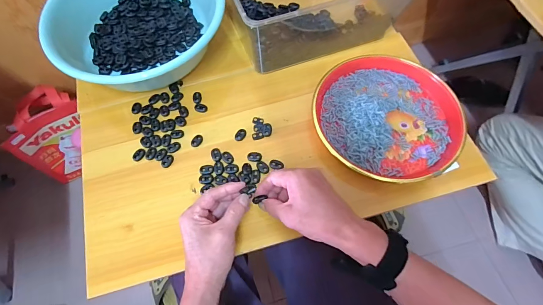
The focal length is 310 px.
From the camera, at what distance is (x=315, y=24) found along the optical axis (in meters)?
0.557

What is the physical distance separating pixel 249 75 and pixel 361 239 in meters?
0.325

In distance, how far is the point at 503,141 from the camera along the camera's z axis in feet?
2.682

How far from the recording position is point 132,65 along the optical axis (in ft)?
1.714

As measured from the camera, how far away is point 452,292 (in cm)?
34.0

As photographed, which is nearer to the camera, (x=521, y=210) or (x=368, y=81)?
(x=368, y=81)

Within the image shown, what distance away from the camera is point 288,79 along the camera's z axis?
535 millimetres

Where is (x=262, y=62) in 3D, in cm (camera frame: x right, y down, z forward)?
(-1.6, -15.1, 51.7)

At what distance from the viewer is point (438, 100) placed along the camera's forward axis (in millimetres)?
521

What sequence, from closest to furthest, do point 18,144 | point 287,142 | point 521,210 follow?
point 287,142 < point 18,144 < point 521,210

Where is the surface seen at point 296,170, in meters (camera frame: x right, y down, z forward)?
(0.029, 0.021, 0.388)

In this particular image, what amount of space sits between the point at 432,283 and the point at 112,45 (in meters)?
0.578

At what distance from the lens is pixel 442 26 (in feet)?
4.674

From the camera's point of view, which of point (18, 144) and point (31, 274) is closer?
point (18, 144)

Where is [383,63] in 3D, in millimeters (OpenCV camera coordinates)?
(187, -152, 544)

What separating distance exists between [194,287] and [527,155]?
803 mm

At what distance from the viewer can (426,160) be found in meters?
0.490

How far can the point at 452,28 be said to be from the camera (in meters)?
1.391

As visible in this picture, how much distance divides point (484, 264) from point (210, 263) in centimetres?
82.2

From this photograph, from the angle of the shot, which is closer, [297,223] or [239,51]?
[297,223]

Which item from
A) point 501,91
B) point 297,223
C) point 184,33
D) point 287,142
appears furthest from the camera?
point 501,91

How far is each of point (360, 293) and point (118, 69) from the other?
20.10 inches

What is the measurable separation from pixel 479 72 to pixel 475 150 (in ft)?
2.202
